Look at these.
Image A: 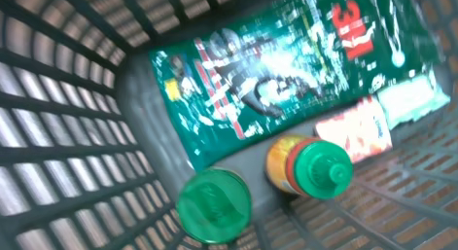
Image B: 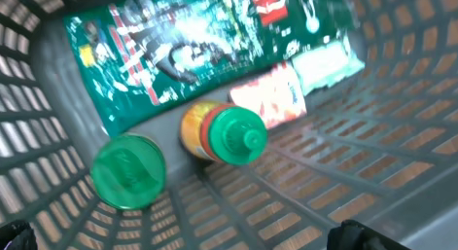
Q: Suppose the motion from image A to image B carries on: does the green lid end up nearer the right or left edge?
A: Left
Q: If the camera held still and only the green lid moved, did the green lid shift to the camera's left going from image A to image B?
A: Yes
